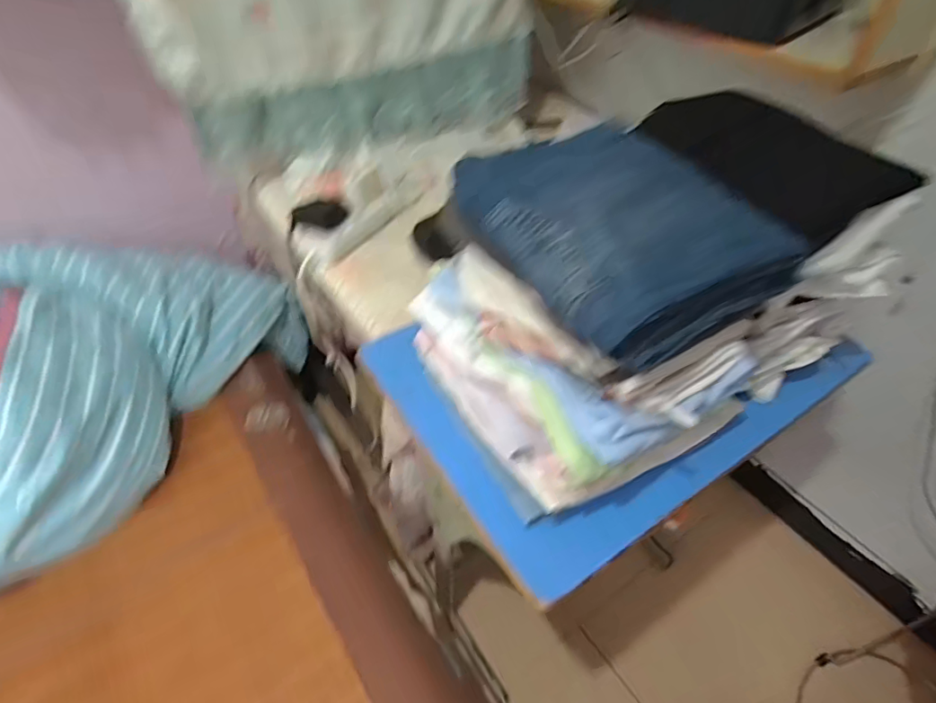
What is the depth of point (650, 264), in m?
0.46
